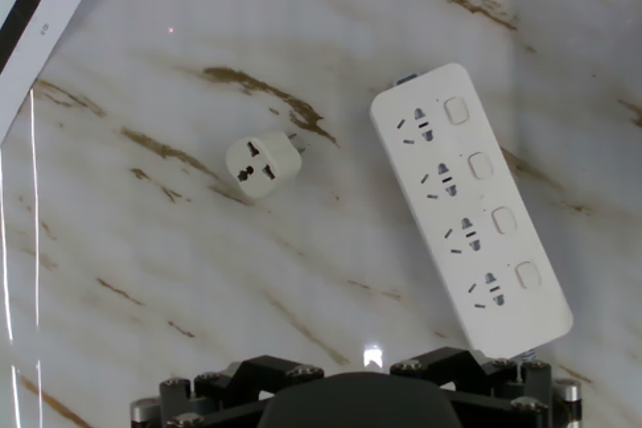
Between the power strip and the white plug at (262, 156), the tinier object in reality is the white plug.
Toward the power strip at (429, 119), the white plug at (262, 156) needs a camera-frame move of 11.5 cm to the right, 2.7 cm up and 1.5 cm forward.
